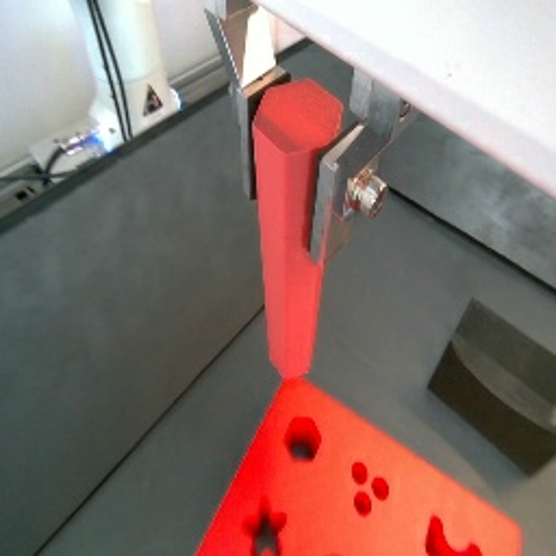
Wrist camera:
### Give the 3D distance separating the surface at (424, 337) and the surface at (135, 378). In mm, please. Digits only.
363

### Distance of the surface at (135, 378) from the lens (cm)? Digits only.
37.8

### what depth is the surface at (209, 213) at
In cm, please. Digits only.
43.2

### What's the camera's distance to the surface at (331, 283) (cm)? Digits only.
49.9

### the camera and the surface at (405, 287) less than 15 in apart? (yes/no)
no

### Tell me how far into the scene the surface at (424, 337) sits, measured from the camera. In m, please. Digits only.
0.449

